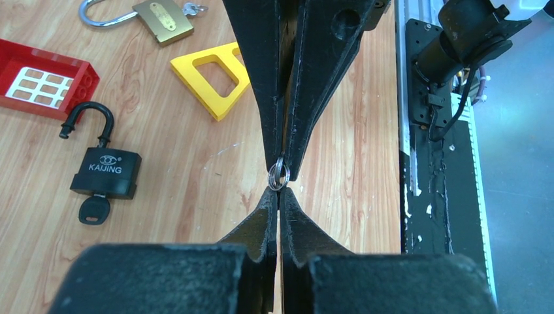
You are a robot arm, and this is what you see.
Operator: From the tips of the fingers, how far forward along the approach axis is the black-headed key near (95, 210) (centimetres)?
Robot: about 5.5 centimetres
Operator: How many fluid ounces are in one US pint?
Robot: 16 fluid ounces
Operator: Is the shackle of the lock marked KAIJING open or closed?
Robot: Open
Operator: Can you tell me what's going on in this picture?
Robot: Black gripper fingers hold a small shiny metal piece above a wood-grain table with two padlocks, a red plastic tray or basket and a yellow frame-like object on it.
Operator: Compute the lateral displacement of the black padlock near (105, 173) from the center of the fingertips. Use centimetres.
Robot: left by 17.8 centimetres
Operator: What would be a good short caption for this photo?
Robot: Robot gripper above padlocks on a wooden table
